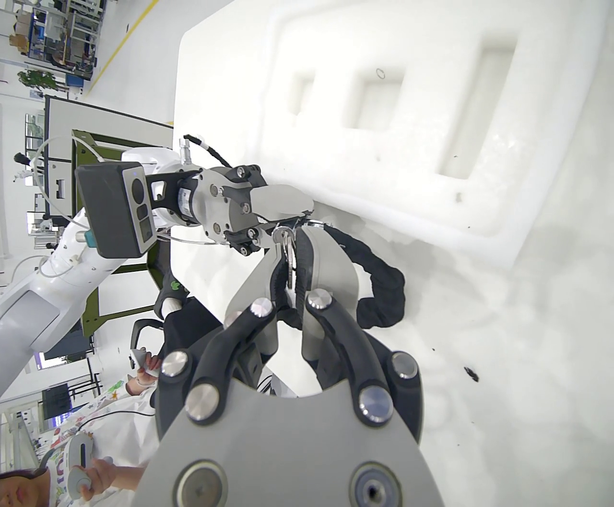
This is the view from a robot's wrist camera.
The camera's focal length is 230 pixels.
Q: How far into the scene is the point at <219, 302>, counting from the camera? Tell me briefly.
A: Roughly 48.8 cm from the viewpoint.
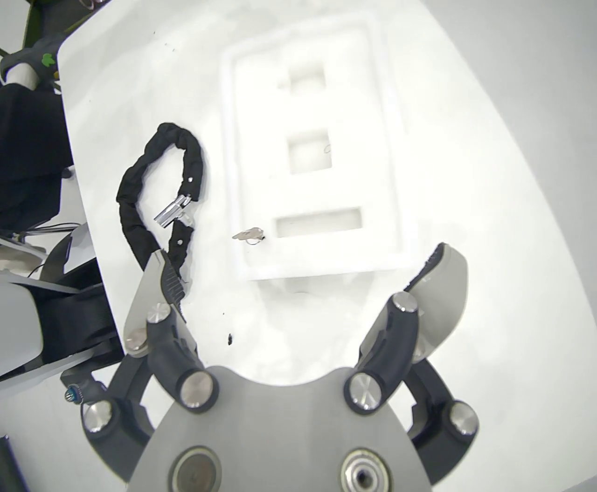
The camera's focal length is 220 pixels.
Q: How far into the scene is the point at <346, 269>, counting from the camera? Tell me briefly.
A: Roughly 23.5 cm from the viewpoint.
